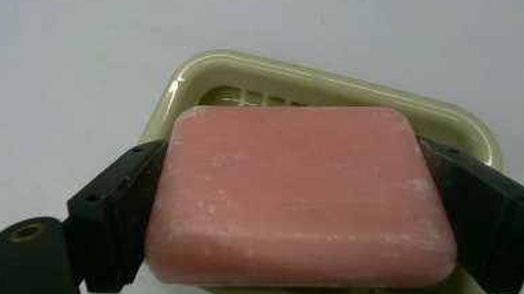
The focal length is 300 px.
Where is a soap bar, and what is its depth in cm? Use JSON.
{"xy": [298, 204], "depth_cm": 6.9}
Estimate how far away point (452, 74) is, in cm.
14.4
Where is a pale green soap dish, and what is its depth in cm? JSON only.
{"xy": [223, 78], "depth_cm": 12.5}
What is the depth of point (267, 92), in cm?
12.5
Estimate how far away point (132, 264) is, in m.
0.071
